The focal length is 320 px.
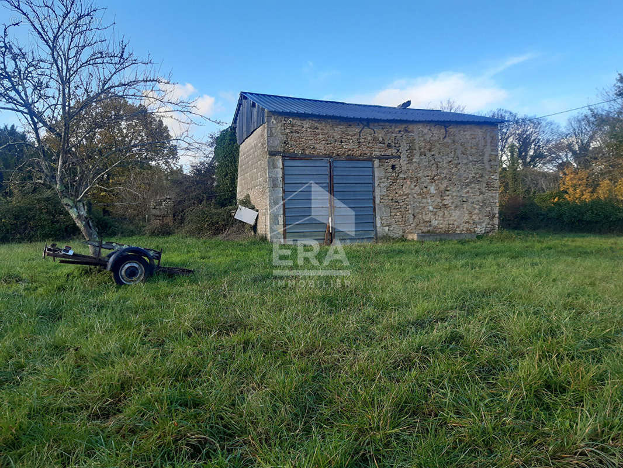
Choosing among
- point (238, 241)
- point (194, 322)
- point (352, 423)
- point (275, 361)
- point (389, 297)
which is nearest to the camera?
point (352, 423)

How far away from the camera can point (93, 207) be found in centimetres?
1277

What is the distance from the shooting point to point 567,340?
8.41 ft

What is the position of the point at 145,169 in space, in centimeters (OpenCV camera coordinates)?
(-680, -262, 1291)

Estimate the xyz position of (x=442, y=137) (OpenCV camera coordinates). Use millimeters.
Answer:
(4706, -3469, 11328)

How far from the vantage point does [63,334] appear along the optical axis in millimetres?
2684

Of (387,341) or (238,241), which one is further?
(238,241)

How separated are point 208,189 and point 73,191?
8.36 m

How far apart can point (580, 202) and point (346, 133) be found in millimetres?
13514

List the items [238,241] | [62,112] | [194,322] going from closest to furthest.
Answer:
[194,322], [62,112], [238,241]

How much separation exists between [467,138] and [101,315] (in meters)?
12.3

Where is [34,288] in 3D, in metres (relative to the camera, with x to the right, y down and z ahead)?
(-3.72, 0.73, 4.24)

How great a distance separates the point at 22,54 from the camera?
4949mm

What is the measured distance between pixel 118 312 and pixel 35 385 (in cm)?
126

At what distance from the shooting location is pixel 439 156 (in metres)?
11.3

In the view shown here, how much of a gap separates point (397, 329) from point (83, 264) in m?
4.24

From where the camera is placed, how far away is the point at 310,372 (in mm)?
2203

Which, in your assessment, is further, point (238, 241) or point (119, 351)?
point (238, 241)

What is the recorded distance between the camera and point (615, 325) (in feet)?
9.45

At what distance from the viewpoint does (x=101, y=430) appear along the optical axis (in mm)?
1695

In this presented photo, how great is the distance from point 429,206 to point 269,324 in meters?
9.67

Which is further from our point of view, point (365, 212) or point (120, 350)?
point (365, 212)

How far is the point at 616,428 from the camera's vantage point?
5.39 ft
